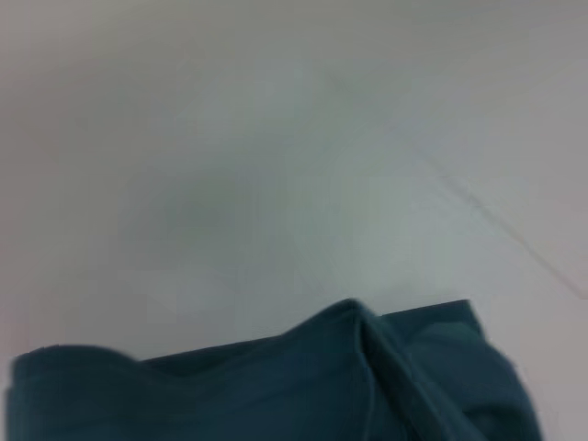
nearer item, the spot at (x=239, y=40) vs the spot at (x=514, y=367)	spot at (x=514, y=367)
nearer item, the spot at (x=332, y=288) vs the spot at (x=21, y=324)	spot at (x=21, y=324)
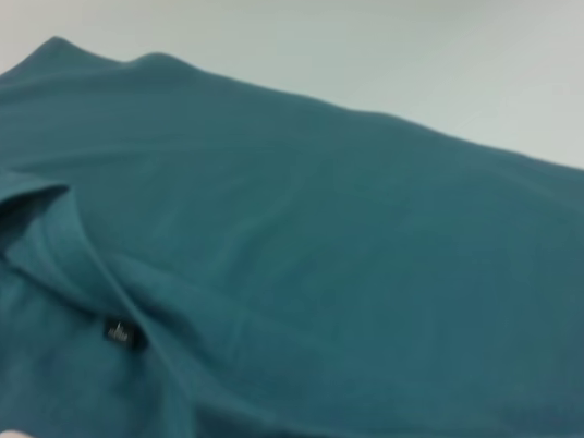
nearer item, the spot at (x=47, y=38) vs the spot at (x=182, y=317)	spot at (x=182, y=317)
nearer item, the spot at (x=490, y=133) vs the spot at (x=316, y=208)	spot at (x=316, y=208)
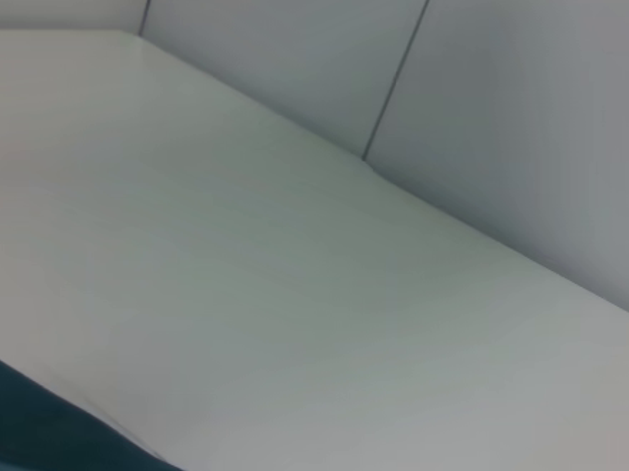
nearer item, the spot at (x=533, y=153) vs the spot at (x=350, y=464)	spot at (x=350, y=464)
nearer item, the spot at (x=282, y=74) vs the spot at (x=245, y=376)	spot at (x=245, y=376)
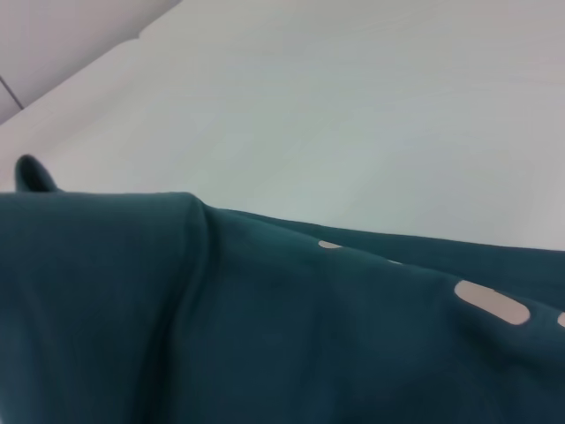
nearer item, the spot at (x=87, y=102) vs the spot at (x=335, y=173)	spot at (x=335, y=173)
nearer item, the spot at (x=346, y=224) vs the spot at (x=540, y=248)	spot at (x=540, y=248)
